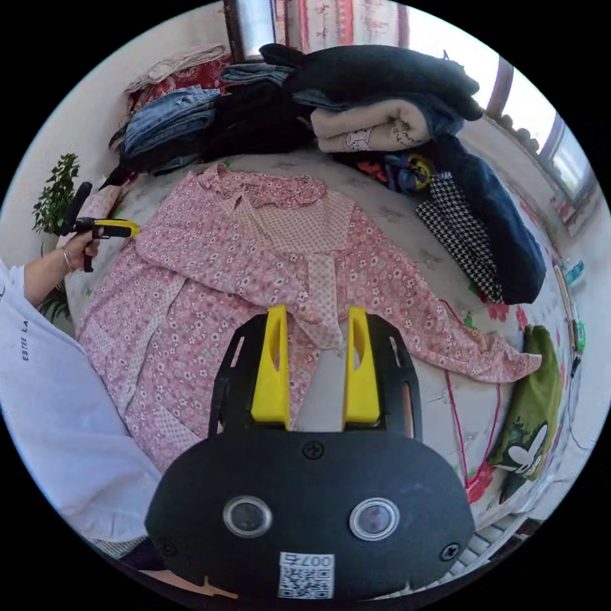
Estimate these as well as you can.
Comparing how far the surface at (175,300) and the surface at (244,186) are from the camera, the nearer is the surface at (175,300).
The depth of the surface at (278,273) is 21.8cm.
From where the picture was taken, the surface at (342,317) is about 21.7cm away.
The surface at (314,166) has a depth from the camera of 34.7cm.
Taking depth into account, the surface at (433,366) and the surface at (175,300) are 37.9cm apart.
Going straight from the surface at (278,273) to the surface at (244,186) covers 24.2cm.
The z-distance from the camera to the surface at (433,366) is 20.7cm.
